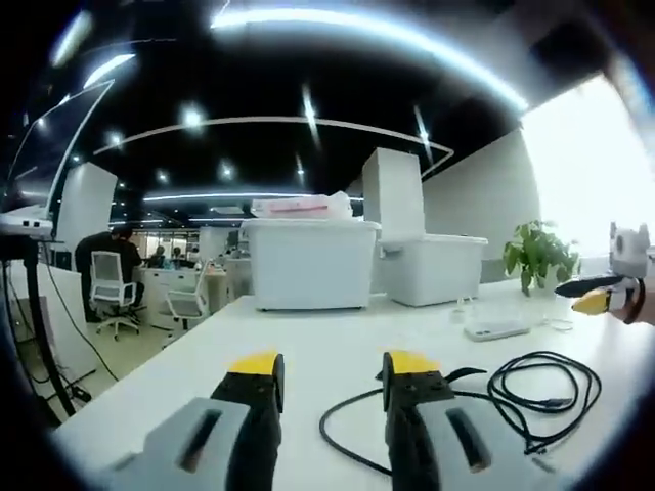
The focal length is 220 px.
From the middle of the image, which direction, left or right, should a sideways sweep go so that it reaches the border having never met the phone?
left
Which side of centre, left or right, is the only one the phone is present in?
right
